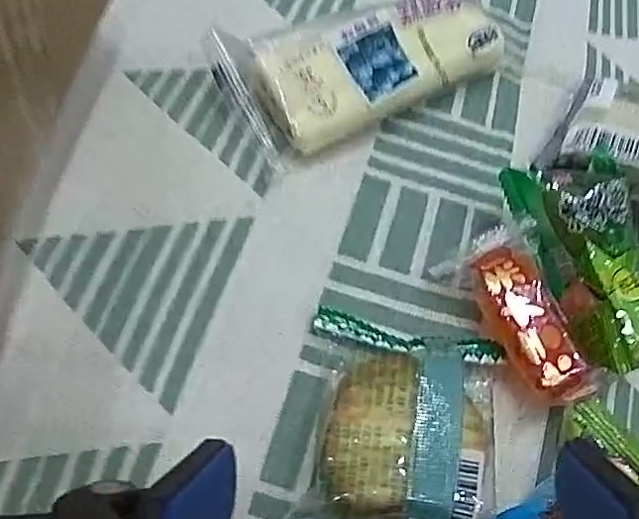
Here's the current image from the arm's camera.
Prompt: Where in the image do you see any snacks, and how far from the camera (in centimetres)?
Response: x=555, y=271, 23.1 cm

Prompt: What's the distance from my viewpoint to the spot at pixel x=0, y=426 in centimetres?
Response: roughly 19.9 cm

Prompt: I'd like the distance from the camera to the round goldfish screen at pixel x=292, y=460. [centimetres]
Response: round goldfish screen not visible

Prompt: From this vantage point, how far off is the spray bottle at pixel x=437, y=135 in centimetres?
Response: can't see any spray bottle

